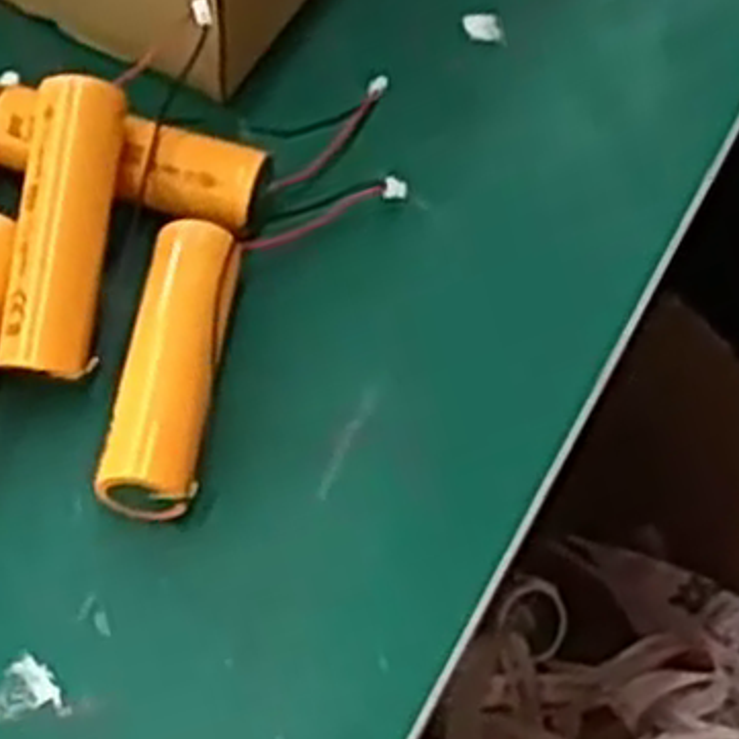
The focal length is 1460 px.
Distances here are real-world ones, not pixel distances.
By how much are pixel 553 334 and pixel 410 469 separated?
0.167 feet

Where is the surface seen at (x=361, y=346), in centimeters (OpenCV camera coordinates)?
(-0.2, -0.5, 37.0)

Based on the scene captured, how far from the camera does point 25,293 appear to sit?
1.119ft

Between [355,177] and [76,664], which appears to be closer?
[76,664]

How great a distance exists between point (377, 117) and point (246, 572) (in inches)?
5.26

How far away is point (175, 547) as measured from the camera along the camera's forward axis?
0.337 meters

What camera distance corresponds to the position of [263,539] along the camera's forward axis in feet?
1.116

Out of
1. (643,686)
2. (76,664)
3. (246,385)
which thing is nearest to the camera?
(76,664)

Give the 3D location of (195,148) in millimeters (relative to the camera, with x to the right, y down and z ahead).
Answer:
(-44, -55, 368)

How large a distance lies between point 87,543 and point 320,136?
5.12 inches

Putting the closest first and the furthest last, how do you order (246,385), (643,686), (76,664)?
(76,664) < (246,385) < (643,686)

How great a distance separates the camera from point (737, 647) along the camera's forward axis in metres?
0.915

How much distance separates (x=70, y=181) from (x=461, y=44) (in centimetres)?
12.5

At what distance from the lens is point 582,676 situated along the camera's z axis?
3.060 feet

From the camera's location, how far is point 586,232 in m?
0.386

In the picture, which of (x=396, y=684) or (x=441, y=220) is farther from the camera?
(x=441, y=220)

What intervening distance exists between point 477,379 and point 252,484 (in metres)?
0.062

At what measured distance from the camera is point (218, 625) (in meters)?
0.328

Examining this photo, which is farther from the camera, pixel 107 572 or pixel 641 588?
pixel 641 588

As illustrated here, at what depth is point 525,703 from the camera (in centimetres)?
90.4

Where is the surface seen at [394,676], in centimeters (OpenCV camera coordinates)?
(0.6, 6.9, 32.6)

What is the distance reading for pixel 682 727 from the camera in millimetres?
882
